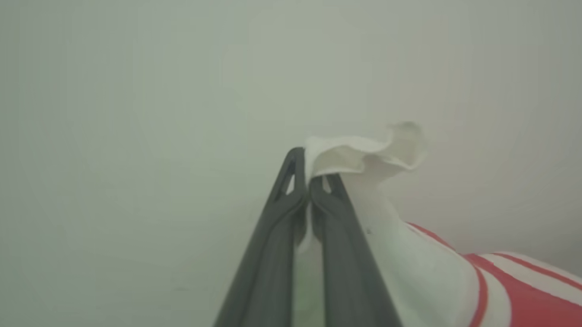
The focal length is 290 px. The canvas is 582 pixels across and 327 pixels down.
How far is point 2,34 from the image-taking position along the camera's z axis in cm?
23.1

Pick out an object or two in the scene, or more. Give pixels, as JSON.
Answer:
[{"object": "red stripe-trimmed jersey shirt", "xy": [566, 322]}]

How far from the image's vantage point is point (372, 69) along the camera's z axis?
231 mm

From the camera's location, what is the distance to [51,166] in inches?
10.24

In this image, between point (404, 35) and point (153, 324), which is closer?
point (404, 35)

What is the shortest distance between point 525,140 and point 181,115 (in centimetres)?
30.7

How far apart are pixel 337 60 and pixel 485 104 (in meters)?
0.138

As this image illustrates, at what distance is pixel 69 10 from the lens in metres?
0.225

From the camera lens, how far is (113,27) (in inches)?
8.96

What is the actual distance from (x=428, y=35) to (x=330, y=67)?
0.086 metres

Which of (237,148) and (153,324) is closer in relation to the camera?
(237,148)

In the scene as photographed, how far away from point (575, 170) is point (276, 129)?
29.1 centimetres

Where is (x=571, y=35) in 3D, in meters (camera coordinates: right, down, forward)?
(0.263, -0.119, 0.230)

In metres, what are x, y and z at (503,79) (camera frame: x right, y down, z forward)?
(0.187, -0.073, 0.231)

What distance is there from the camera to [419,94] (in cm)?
23.5

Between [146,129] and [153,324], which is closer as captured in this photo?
[146,129]

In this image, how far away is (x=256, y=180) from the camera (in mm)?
259

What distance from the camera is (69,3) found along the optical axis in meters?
0.223
